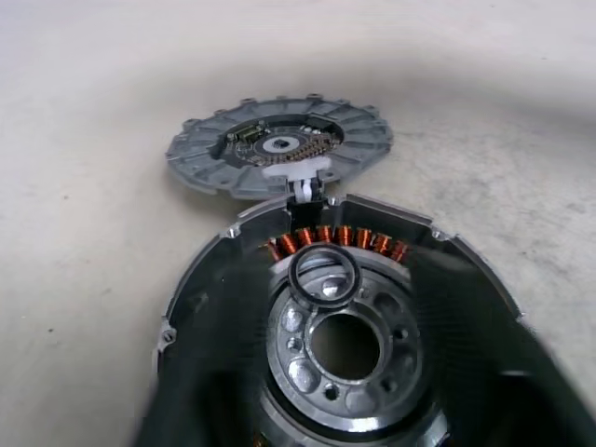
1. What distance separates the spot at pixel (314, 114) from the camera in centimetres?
17.0 cm
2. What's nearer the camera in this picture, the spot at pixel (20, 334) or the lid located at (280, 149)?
The spot at pixel (20, 334)
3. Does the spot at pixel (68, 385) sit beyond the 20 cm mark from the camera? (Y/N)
N
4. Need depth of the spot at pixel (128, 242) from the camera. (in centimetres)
13.6 cm
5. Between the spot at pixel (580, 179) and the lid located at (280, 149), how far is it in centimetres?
13.8 cm
